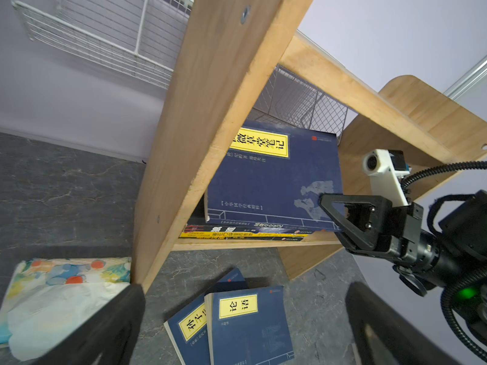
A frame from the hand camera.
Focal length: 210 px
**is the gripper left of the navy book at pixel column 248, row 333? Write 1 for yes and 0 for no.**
1

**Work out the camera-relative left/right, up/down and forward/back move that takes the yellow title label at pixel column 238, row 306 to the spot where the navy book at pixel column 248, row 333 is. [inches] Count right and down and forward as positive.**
[0.8, 1.7, -0.5]

